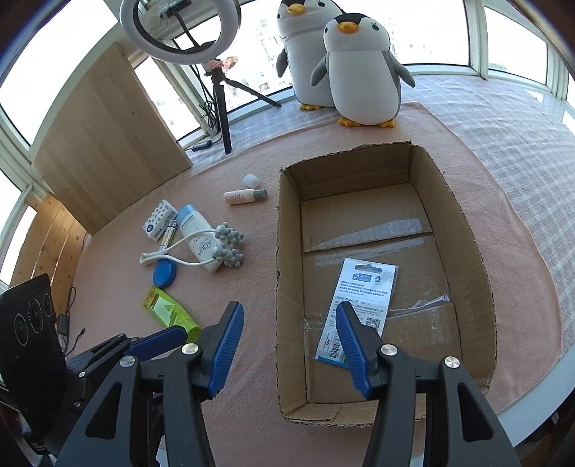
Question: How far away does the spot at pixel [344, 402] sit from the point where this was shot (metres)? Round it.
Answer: It's roughly 0.17 metres from the lens.

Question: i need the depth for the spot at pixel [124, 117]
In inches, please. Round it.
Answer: Somewhere near 14 inches.

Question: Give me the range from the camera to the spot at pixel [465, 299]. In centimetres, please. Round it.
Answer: Estimated at 15 centimetres.

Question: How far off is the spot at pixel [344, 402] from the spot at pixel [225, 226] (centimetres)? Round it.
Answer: Approximately 24 centimetres.

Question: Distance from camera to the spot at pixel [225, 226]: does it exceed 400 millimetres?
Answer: No

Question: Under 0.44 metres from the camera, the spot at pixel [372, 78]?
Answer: Yes

